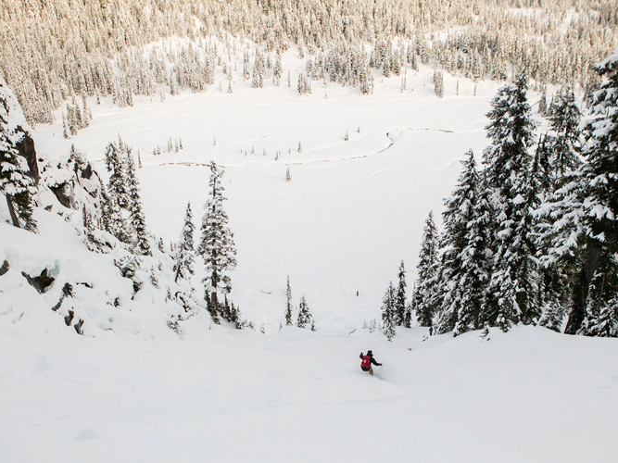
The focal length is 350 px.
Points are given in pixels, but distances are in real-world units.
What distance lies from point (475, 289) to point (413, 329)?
16.0 metres

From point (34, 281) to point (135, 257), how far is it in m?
8.37

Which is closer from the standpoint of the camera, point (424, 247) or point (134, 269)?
point (134, 269)

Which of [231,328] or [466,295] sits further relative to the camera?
[231,328]

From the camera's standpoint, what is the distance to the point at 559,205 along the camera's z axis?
1400 cm

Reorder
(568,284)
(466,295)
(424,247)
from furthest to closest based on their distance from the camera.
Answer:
(424,247)
(466,295)
(568,284)

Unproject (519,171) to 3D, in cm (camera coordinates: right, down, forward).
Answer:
(1026, -291, 1667)

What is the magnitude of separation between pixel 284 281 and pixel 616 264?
38.9 m

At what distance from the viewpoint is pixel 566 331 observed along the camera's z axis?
15470mm

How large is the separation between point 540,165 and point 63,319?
22992 millimetres

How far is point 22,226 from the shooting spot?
20319 millimetres

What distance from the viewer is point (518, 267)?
1681cm

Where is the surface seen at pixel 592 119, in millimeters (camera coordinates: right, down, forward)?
(10650, -4187, 12801)

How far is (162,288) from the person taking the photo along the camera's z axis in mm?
22710

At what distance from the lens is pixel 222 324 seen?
92.4 ft

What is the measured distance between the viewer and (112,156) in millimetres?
33356

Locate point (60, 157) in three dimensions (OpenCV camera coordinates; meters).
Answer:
(-20.62, -6.11, 29.01)

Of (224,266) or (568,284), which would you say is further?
(224,266)

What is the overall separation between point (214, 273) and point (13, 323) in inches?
605

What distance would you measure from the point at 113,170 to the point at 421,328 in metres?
34.4

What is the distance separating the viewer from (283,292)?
47.0m

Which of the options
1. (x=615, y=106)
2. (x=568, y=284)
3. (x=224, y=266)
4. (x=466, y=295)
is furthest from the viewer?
(x=224, y=266)

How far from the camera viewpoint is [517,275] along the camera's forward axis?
16767 millimetres
